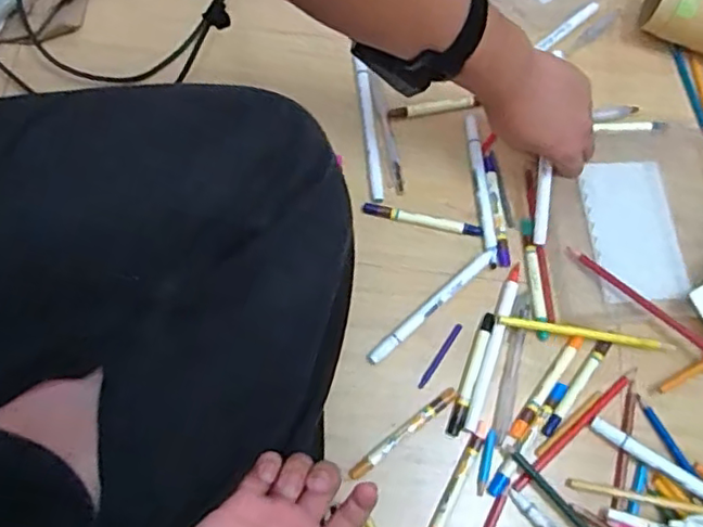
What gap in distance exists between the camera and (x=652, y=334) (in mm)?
559

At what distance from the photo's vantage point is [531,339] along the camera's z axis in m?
0.559

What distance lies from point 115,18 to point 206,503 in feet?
1.564

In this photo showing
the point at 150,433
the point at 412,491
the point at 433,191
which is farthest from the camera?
the point at 433,191

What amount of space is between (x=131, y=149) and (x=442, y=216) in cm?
29.5

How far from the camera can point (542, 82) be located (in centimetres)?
49.8

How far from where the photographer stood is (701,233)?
0.600 m

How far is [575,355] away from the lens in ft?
1.814

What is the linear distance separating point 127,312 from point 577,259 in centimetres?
38.8

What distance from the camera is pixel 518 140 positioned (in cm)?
53.4

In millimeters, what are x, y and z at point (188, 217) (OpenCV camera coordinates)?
(-99, -28, 392)

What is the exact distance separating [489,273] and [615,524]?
8.78 inches

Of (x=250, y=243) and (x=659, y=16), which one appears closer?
(x=250, y=243)

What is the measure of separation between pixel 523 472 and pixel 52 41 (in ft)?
1.888

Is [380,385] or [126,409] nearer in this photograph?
[126,409]

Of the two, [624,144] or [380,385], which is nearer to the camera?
[380,385]

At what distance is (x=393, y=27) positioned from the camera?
41.4 cm

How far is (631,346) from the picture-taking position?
0.555 metres

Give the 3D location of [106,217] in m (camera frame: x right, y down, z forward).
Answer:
(-0.146, -0.028, 0.388)

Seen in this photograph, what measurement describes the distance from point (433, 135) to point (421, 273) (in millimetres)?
142

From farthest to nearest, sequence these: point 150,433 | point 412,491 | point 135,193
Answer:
1. point 412,491
2. point 150,433
3. point 135,193

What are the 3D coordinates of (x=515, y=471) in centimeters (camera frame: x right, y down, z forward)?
(13.2, 16.7, 52.3)

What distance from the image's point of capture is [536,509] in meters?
0.509
